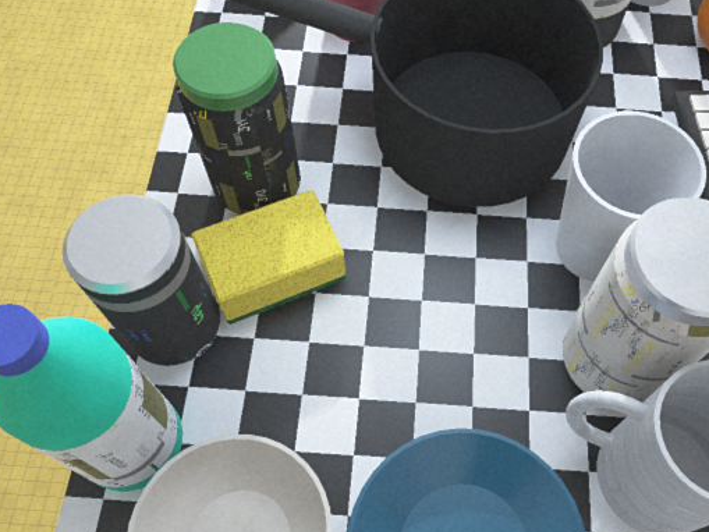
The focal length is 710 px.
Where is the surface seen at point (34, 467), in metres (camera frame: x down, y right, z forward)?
(0.383, -0.605, 1.383)

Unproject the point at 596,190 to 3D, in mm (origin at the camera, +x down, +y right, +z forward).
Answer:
(-57, 183, 529)

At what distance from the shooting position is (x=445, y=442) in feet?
1.499

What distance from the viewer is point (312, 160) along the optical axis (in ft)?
1.941

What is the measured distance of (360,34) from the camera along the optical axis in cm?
53.5

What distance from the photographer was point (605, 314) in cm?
40.8

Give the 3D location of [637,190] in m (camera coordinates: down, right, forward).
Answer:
(-0.056, 0.209, 0.514)

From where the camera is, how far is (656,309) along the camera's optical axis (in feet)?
1.197

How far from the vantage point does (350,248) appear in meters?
0.551

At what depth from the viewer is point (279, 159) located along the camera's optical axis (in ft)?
1.692

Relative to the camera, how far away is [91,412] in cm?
36.0

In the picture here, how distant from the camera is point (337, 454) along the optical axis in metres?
0.475
